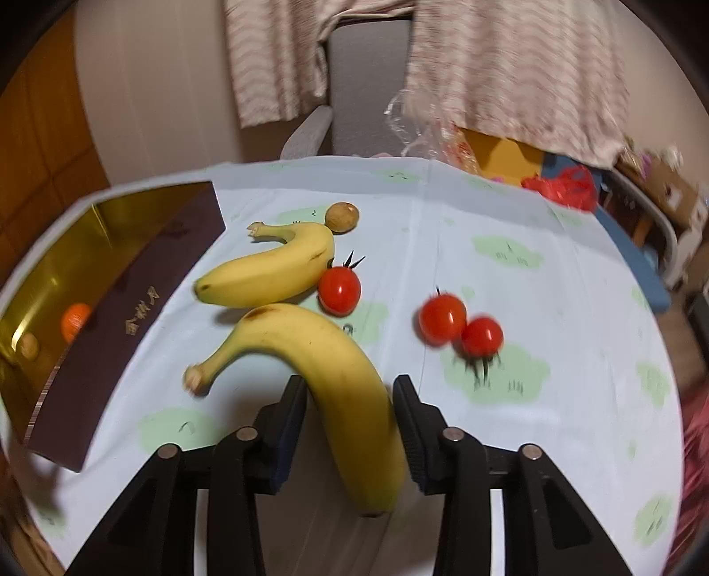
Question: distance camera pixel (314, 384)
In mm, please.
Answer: It's about 115 millimeters away.

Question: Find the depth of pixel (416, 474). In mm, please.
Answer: 71 millimeters from the camera.

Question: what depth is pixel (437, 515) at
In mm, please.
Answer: The depth is 95 millimeters.

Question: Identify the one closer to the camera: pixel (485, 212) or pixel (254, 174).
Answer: Pixel (485, 212) is closest.

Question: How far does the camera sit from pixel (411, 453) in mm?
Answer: Close to 80 millimeters.

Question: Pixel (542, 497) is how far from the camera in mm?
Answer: About 43 millimeters.

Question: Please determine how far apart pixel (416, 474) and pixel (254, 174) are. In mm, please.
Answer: Estimated: 388 millimeters.

